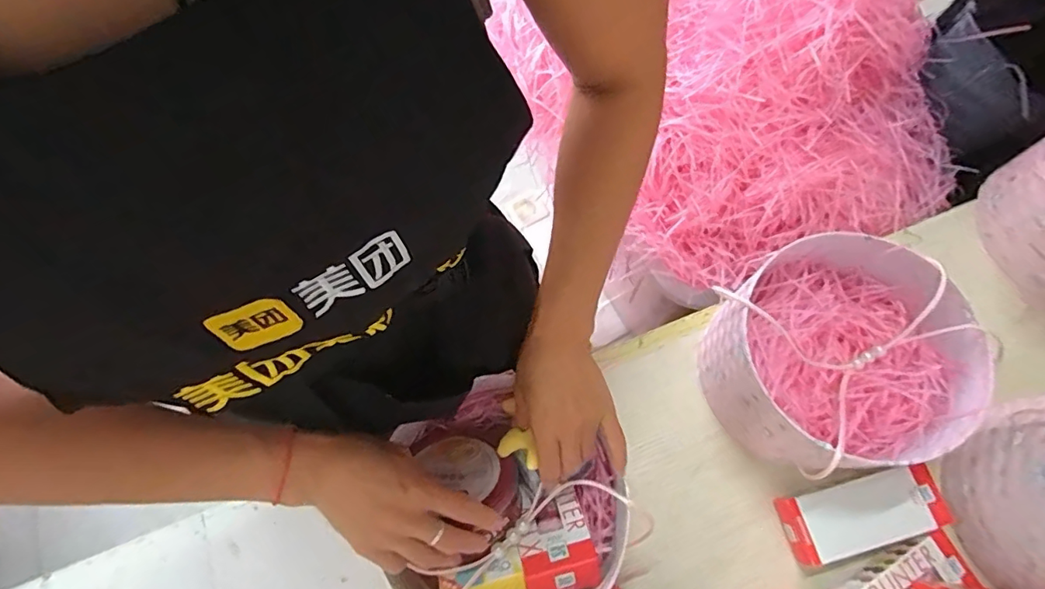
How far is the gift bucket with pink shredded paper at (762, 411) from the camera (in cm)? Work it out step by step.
Opposite edges: (697, 358), (996, 360)
Actual span ≈ 31.3 cm
Span in pixels = sqrt((996 - 697)^2 + (360 - 358)^2) = 299 px
Focal length ≈ 510 px
Depth = focal length * actual span / span in pixels = 510 * 31.3 / 299 = 53.4 cm
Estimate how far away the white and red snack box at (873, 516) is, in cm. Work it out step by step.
Opposite edges: (785, 536), (938, 490)
Actual span ≈ 16.6 cm
Span in pixels = sqrt((938 - 785)^2 + (536 - 490)^2) = 160 px
Depth = focal length * actual span / span in pixels = 510 * 16.6 / 160 = 52.9 cm
